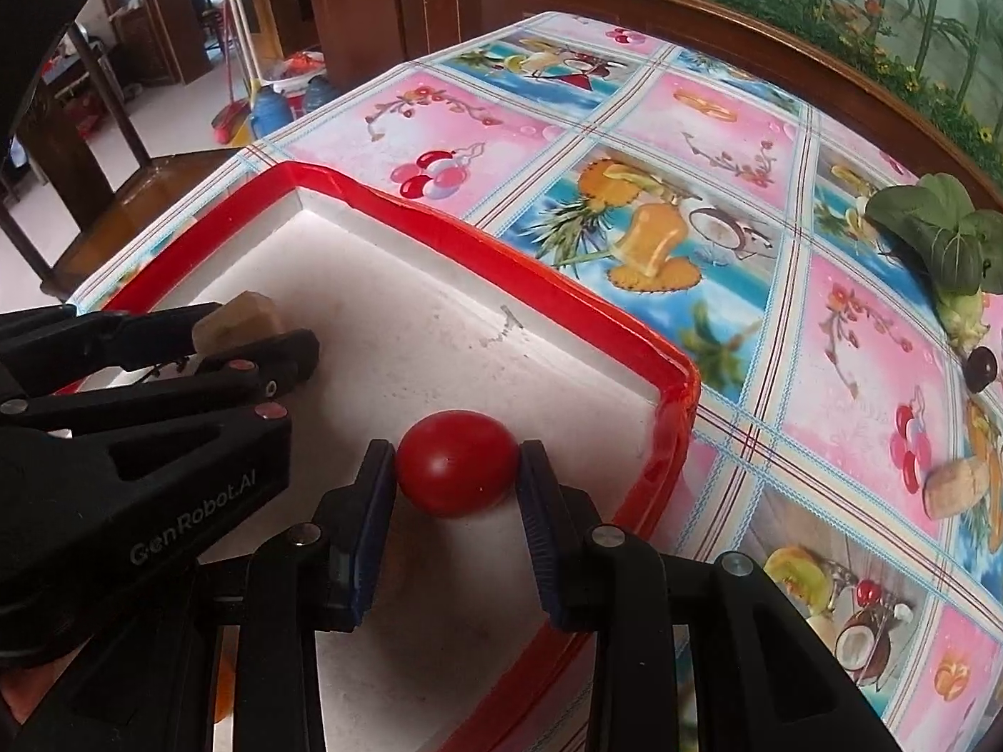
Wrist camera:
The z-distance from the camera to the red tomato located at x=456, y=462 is 9.8 centimetres.
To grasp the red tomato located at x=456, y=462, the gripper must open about 3.0 centimetres.
